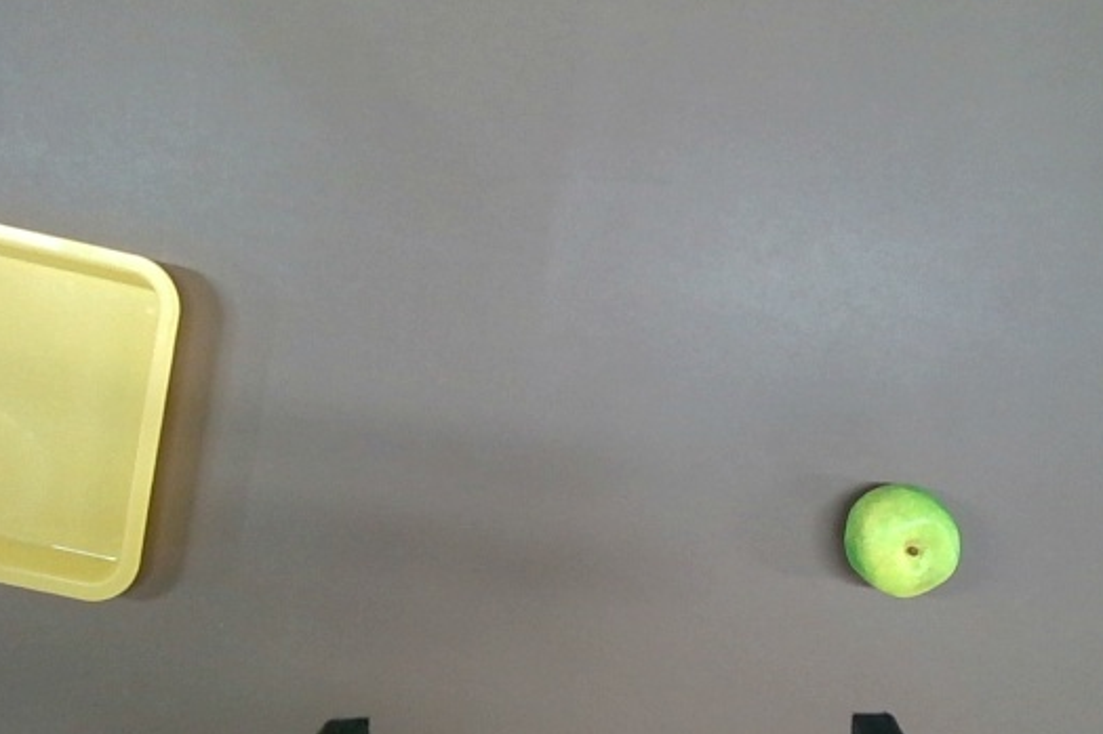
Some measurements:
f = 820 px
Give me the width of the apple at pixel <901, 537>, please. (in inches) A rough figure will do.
about 3 in
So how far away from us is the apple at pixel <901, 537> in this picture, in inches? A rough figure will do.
about 23 in
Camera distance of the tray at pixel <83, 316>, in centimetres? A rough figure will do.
about 61 cm
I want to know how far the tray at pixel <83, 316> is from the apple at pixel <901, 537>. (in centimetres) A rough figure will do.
about 63 cm
